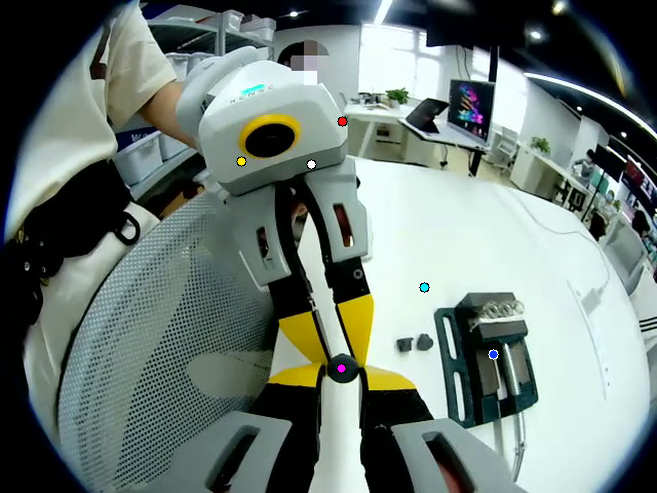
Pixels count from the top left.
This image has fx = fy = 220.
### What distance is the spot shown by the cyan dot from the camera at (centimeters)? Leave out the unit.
27.8

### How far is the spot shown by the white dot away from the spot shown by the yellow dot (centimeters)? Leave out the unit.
4.0

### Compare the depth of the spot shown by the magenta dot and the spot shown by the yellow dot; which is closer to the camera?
spot shown by the yellow dot

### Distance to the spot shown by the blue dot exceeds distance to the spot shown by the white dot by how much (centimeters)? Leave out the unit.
6.8

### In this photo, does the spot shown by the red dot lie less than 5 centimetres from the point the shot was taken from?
no

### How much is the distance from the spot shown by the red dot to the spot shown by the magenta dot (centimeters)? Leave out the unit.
13.1

